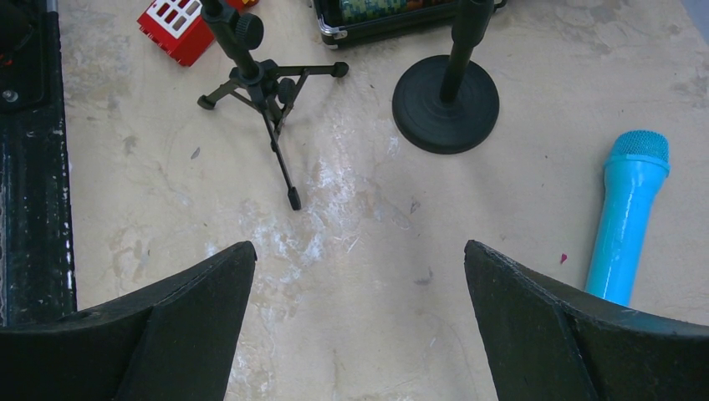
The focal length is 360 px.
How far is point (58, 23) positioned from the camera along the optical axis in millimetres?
442

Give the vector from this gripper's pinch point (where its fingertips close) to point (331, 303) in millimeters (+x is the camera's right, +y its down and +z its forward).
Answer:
(-26, 66, 191)

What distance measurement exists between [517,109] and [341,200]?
0.208 m

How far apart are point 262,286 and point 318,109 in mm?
193

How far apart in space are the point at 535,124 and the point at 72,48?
0.542 m

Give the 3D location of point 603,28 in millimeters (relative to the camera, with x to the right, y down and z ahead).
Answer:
(269, -196, 398)

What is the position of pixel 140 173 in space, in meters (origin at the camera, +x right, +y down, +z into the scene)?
(-0.236, -0.034, 0.385)

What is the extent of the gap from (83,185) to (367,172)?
1.002 feet

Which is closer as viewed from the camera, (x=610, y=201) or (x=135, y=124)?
(x=610, y=201)

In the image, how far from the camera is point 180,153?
388 millimetres

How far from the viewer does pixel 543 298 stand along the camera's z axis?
90 mm

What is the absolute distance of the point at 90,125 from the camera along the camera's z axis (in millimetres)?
403

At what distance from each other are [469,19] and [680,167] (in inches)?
10.84

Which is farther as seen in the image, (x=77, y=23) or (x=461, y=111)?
(x=77, y=23)

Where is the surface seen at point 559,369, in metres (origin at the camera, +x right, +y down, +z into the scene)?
(0.046, 0.038, 0.083)

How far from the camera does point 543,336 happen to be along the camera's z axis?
90 mm

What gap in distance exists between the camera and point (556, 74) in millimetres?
387

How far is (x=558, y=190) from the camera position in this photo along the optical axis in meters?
0.355

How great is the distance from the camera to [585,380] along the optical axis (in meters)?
0.074

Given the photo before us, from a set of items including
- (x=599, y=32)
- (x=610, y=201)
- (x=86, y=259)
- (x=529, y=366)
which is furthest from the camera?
(x=599, y=32)

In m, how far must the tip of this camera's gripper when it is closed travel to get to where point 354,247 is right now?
0.204

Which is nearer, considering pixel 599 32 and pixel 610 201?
pixel 610 201

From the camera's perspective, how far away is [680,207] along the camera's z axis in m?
0.344

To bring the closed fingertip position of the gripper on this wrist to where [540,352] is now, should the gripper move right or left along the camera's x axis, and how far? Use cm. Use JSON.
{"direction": "right", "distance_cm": 4.7}

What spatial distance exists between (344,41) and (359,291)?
0.263 meters

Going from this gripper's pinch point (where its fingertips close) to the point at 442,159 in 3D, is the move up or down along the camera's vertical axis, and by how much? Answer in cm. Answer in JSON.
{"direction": "up", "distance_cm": 7.3}

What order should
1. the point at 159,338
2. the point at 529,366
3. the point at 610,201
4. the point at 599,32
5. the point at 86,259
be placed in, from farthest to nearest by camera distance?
the point at 599,32 → the point at 86,259 → the point at 610,201 → the point at 529,366 → the point at 159,338
